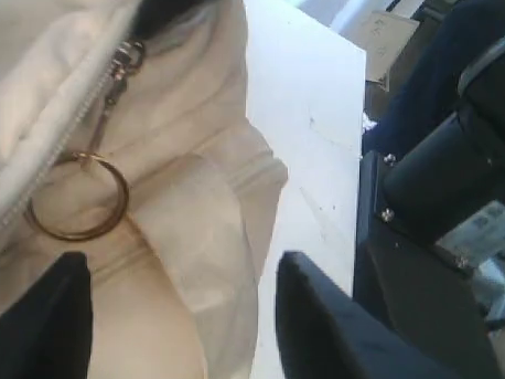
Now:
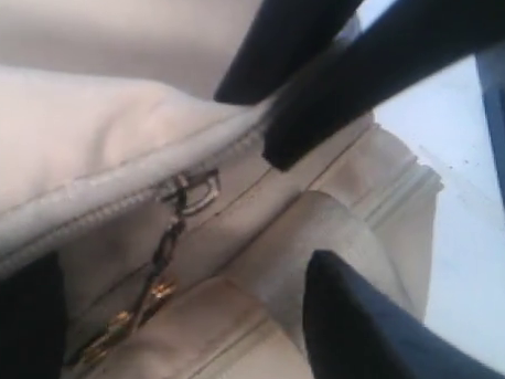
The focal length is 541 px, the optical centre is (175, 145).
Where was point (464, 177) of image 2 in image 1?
[330, 219]
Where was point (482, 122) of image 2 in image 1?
[355, 180]
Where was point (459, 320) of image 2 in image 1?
hidden
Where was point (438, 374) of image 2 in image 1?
on the gripper
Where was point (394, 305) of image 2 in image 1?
on the gripper
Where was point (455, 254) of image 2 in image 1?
hidden
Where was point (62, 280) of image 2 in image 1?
on the gripper
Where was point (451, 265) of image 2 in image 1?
hidden
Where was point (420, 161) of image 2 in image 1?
[297, 199]
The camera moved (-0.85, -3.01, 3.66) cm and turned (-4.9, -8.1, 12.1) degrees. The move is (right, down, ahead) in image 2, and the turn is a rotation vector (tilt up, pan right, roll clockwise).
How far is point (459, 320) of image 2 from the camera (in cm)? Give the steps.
In image 1: hidden, so can't triangulate
Depth: about 28.1 cm
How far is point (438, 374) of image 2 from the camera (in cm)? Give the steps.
In image 1: it moves with the camera, so can't triangulate
Depth: about 7.3 cm
